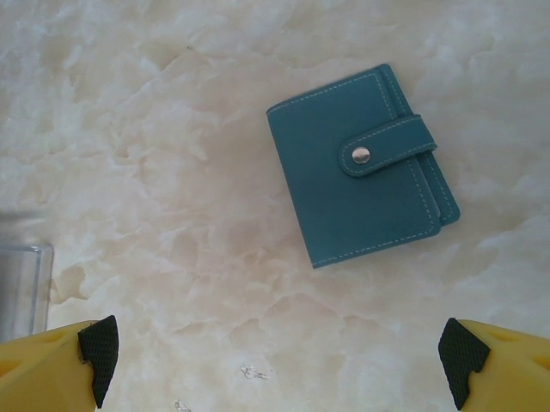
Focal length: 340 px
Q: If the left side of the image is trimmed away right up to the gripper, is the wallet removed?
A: no
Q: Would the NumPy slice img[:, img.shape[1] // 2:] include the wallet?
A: yes
